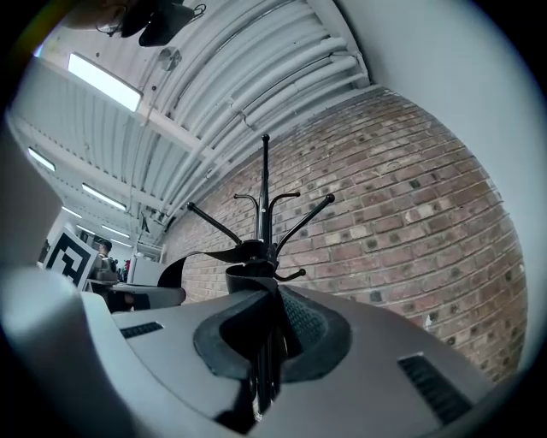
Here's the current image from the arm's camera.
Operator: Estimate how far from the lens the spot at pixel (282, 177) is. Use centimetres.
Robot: 81.3 centimetres
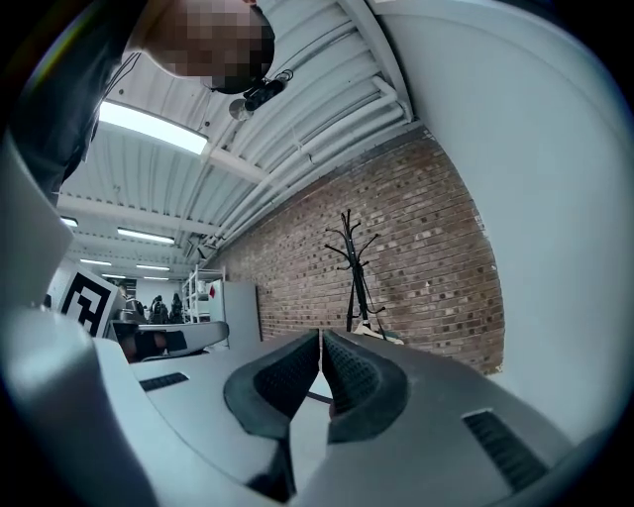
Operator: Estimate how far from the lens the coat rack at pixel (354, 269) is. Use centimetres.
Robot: 97.5 centimetres
